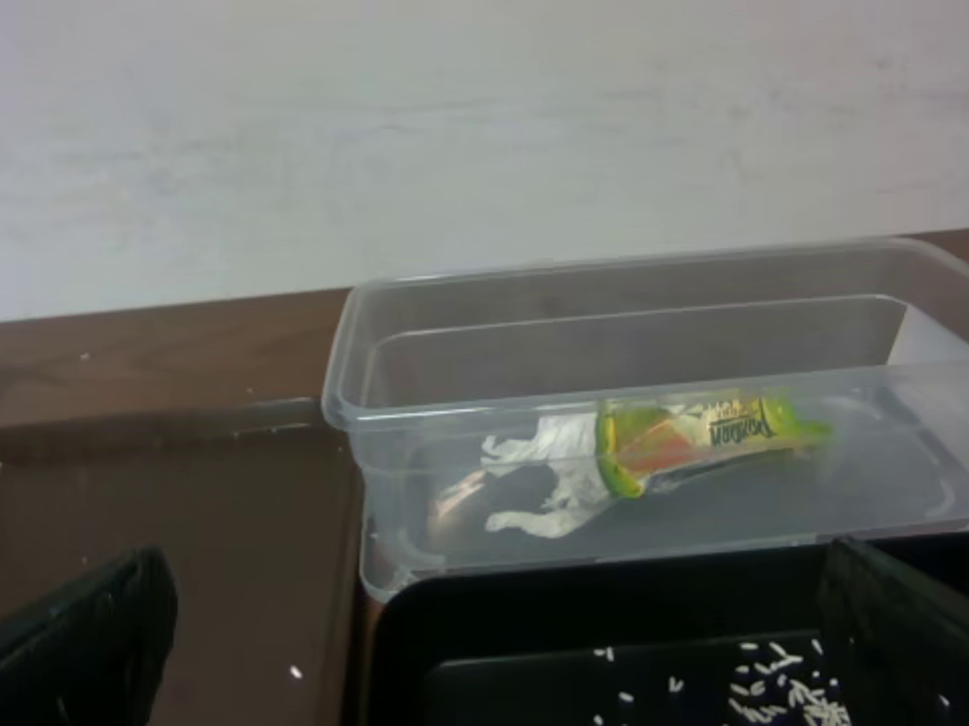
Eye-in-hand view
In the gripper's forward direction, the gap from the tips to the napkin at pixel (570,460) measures 162 millimetres.
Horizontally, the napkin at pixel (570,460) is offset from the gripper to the right.
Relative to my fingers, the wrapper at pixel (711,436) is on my right.
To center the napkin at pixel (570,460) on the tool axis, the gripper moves 36 millimetres to the right and 82 millimetres down.
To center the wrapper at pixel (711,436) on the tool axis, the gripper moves 94 millimetres to the right and 71 millimetres down.
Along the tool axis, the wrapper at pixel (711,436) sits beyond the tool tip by 163 millimetres.
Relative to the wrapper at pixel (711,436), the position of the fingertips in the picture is lower.
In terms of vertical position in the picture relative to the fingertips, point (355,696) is further down.
